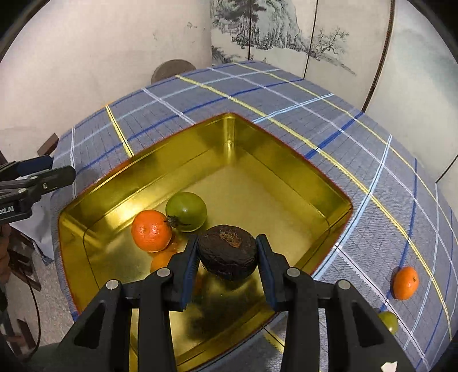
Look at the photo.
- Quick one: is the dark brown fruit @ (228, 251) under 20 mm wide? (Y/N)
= N
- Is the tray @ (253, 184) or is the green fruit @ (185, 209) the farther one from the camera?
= tray
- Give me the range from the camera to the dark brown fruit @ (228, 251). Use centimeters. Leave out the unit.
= 9.6
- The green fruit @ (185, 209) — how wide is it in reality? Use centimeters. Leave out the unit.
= 3.5
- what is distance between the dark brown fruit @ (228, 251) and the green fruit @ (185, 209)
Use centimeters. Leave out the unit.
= 6.0
